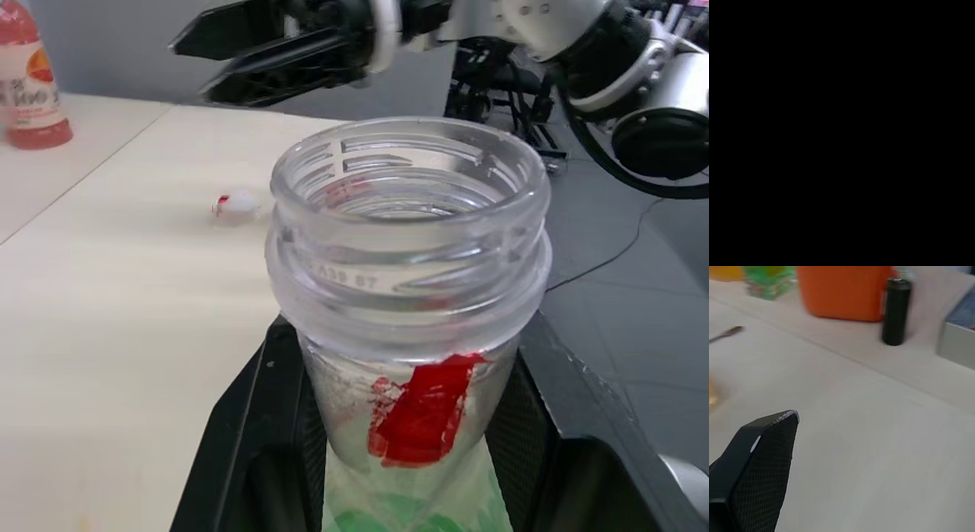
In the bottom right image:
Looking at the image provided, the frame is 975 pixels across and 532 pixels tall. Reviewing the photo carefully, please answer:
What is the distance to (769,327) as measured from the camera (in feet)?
1.45

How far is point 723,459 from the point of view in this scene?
0.219 ft

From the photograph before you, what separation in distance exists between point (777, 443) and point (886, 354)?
0.32 metres

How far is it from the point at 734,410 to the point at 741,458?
0.27 meters

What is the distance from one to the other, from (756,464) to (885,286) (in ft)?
1.24

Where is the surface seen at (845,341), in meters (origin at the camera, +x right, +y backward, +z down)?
(0.005, -0.411, -0.085)

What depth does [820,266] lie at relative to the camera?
1.268ft

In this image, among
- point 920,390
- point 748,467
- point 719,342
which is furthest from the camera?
point 719,342

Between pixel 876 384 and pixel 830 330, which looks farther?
pixel 830 330

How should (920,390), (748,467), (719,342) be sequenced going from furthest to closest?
(719,342), (920,390), (748,467)

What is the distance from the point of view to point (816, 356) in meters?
0.39

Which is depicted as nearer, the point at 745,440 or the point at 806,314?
the point at 745,440

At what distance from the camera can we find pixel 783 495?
0.288 feet

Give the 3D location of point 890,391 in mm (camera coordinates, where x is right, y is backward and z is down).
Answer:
(58, -330, -8)

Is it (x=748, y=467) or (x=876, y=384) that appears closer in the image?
(x=748, y=467)

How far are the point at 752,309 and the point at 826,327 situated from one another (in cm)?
14.2

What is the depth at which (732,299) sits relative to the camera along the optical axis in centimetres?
51.4

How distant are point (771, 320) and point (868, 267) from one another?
0.18 m

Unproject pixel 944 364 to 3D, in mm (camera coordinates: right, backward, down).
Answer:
(140, -367, -47)

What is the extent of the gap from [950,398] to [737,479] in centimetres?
30.2

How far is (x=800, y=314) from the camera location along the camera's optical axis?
47.3cm

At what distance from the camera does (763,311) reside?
0.48 metres

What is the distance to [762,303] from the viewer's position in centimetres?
50.3
